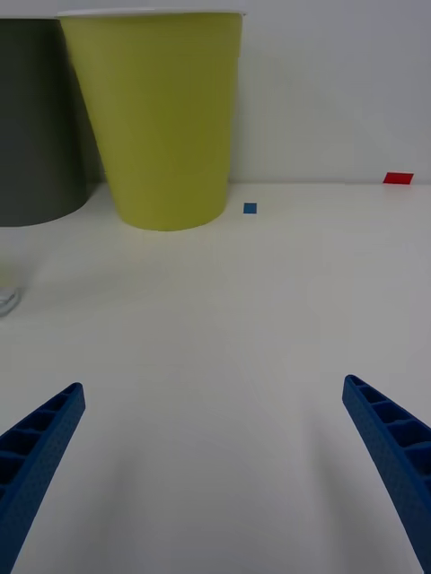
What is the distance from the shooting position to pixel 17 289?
1.197 ft

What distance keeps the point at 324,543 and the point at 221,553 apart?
2.12 inches

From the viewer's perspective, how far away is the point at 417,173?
58.3 cm

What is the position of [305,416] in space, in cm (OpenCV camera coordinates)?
(6.4, 8.7, 24.1)

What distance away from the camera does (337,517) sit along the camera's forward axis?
19.0cm

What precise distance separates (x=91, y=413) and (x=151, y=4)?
51.5 cm

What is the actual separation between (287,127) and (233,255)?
27.0 centimetres

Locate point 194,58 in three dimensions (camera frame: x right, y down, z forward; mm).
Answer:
(-17, -228, 344)

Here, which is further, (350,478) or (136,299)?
(136,299)

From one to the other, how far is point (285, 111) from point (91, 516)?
1.819ft

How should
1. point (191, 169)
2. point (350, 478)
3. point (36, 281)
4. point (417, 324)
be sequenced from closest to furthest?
point (350, 478)
point (417, 324)
point (36, 281)
point (191, 169)

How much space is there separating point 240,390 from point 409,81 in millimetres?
518

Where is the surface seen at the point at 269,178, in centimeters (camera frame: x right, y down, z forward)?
(9.9, -19.0, 60.3)

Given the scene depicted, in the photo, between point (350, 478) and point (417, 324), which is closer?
point (350, 478)

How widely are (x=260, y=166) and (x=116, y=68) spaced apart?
304 millimetres

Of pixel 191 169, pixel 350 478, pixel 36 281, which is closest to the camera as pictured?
pixel 350 478

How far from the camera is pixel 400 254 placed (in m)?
0.413

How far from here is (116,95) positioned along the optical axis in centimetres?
36.1

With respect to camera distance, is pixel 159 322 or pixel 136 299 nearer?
pixel 159 322

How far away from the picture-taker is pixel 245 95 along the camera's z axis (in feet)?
1.719

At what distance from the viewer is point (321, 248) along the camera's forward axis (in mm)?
423

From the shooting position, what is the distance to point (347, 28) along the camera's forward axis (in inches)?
18.38

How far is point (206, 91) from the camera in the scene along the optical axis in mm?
373
